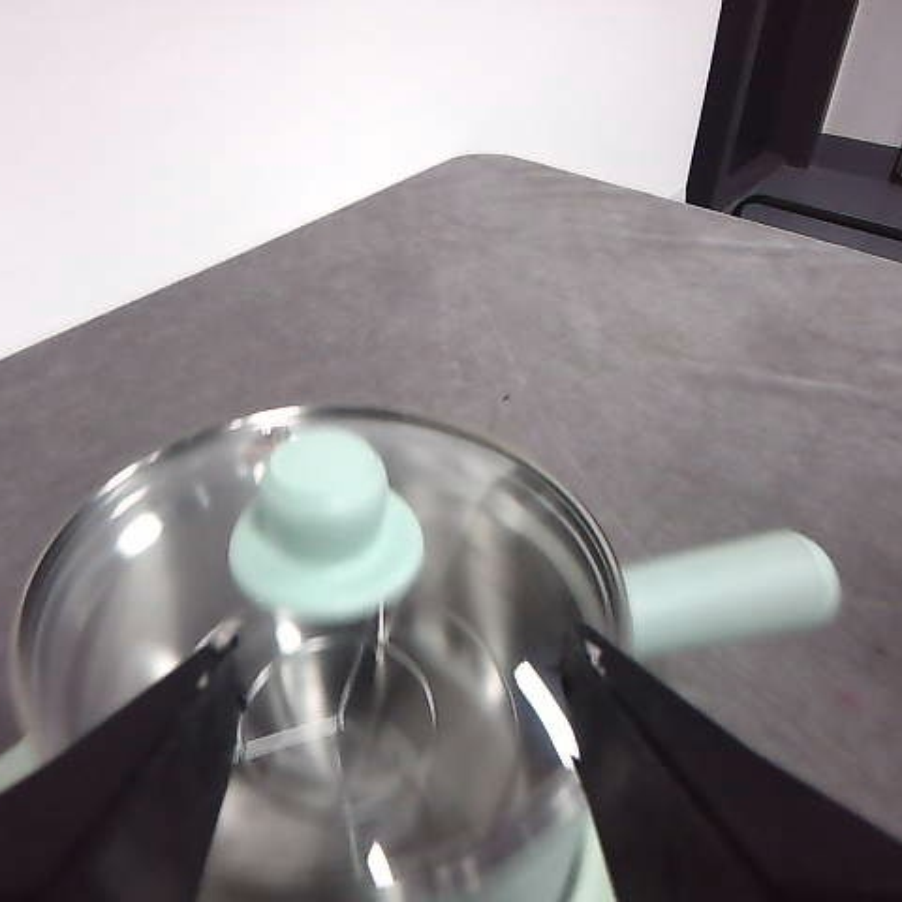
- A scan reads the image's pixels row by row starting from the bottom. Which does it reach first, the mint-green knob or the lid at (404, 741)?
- The lid.
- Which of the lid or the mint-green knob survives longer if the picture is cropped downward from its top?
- The lid.
